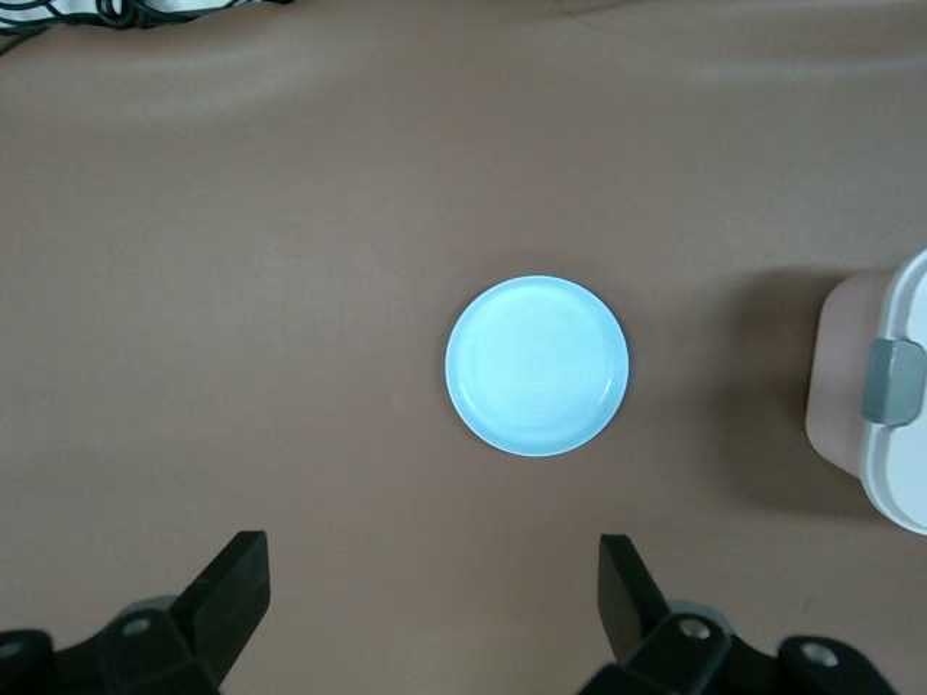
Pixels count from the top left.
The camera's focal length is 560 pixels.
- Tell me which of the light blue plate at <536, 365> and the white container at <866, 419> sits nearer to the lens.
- The white container.
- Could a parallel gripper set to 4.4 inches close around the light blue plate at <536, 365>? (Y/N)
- N.
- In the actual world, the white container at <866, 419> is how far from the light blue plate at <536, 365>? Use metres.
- About 0.288 metres.
